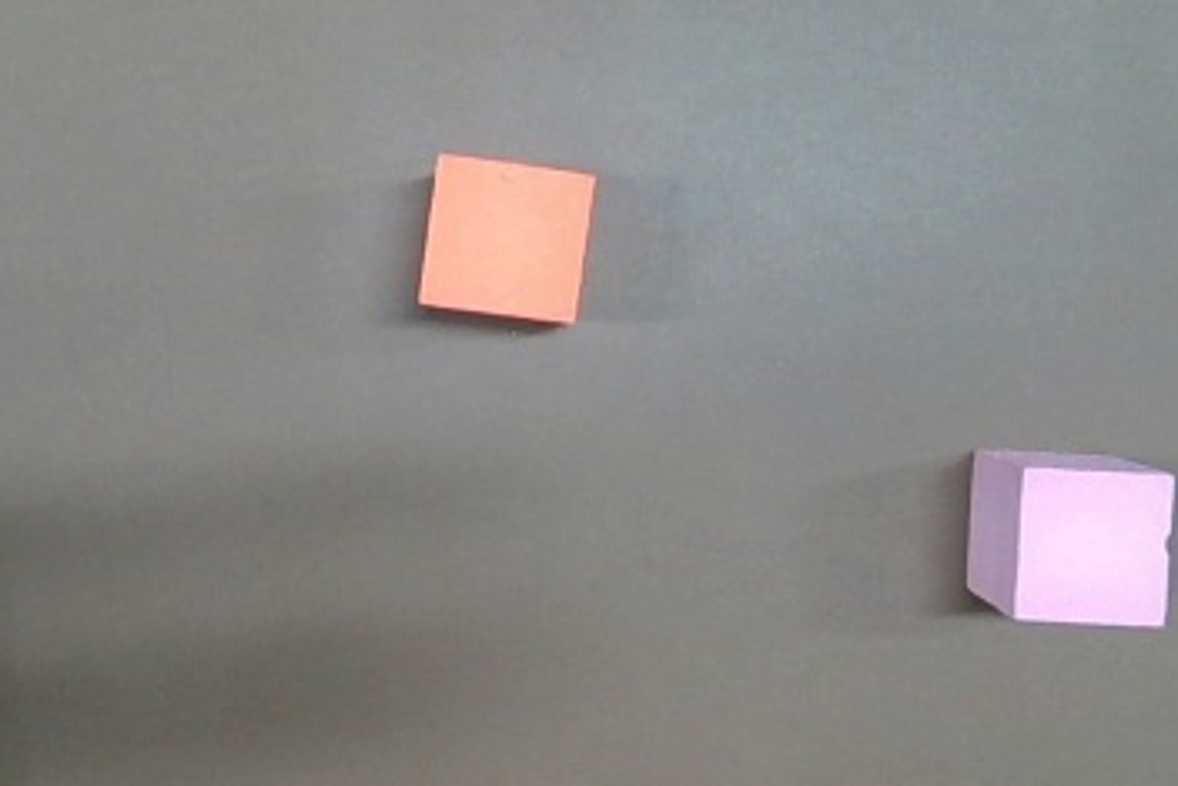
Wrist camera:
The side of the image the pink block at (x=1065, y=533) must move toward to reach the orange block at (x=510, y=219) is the left.
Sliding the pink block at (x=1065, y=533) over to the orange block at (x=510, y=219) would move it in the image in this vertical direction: up.
